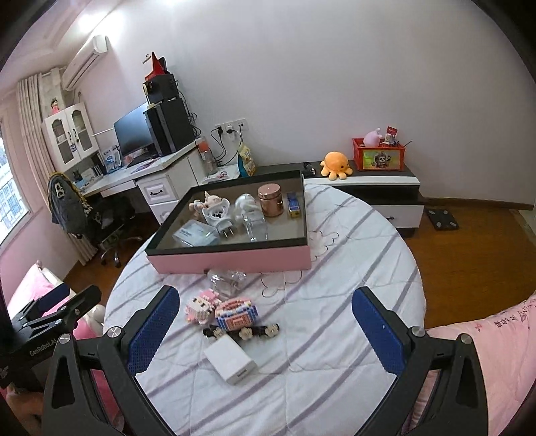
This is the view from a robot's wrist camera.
What distance is the white charger block from the camera at? Report lengths in millimetres.
I'd say 188 mm.
Width of the copper jar please. Report lengths in millimetres.
It measures about 44 mm.
Report the longest visible dimension of the copper jar. Report lengths in millimetres.
67 mm or so.
